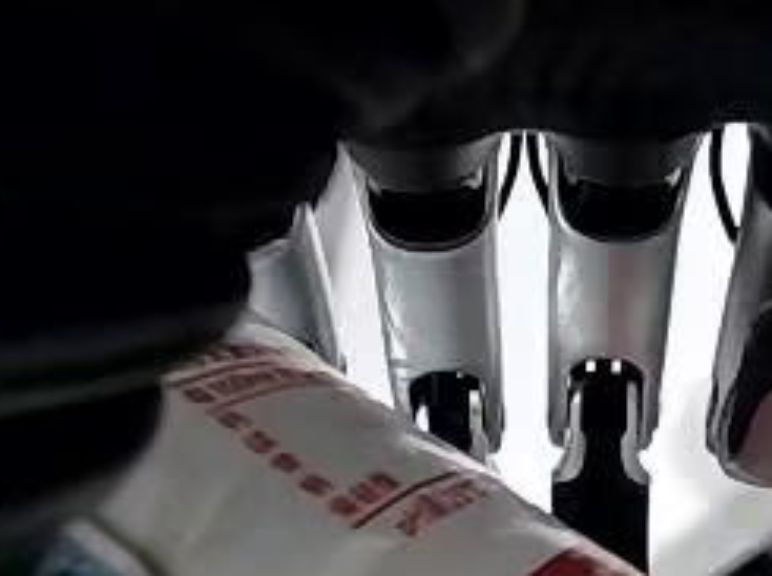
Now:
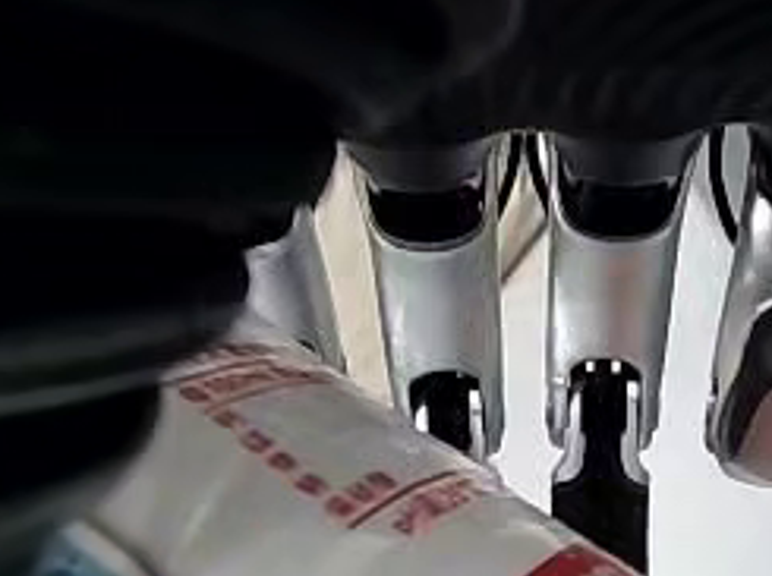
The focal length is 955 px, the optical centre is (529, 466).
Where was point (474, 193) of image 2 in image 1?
on the gripper
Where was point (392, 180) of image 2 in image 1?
on the gripper
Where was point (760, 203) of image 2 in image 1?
on the gripper
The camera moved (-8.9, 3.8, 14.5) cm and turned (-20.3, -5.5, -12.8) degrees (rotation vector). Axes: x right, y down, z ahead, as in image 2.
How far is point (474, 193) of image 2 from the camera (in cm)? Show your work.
In image 1: it moves with the camera, so can't triangulate
Depth by eye ≈ 12.9 cm
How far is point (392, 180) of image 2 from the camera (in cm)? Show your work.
In image 1: it moves with the camera, so can't triangulate
Depth by eye ≈ 12.4 cm
